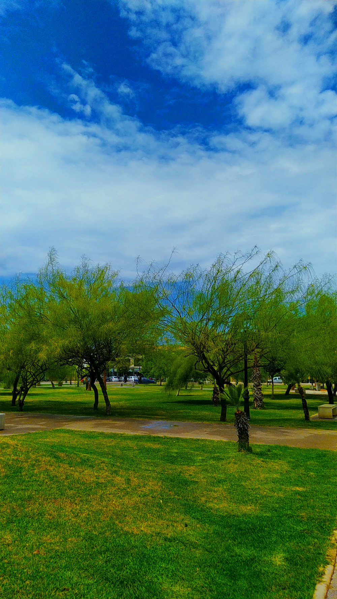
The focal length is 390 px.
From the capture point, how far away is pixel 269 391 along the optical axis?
46.5 meters

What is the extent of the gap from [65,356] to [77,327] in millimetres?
2015

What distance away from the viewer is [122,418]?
1712cm

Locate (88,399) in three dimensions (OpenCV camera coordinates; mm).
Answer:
(-6300, 7805, 30844)

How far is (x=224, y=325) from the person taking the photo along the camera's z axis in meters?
15.4

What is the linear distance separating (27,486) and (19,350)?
14165mm

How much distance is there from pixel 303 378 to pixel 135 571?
75.3 feet

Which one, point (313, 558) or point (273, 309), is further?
point (273, 309)

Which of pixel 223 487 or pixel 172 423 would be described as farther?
pixel 172 423

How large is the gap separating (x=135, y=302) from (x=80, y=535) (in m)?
12.2

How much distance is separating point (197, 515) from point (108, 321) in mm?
12252

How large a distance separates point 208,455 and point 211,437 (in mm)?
2830

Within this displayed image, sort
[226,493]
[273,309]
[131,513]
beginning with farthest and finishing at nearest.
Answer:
[273,309] > [226,493] > [131,513]

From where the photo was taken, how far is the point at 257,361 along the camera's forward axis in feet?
63.9

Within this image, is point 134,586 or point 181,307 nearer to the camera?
point 134,586

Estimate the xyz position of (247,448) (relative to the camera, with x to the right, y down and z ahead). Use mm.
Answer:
(1848, 3494, 9242)

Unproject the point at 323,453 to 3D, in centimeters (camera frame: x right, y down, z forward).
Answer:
(371, 370, 944)

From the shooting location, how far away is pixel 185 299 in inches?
615

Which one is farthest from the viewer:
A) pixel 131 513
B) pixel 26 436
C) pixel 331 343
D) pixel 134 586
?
pixel 331 343

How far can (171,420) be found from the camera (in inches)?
642

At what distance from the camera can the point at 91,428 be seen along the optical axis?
44.3 ft

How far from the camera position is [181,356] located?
22406mm

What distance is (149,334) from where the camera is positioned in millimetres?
17578
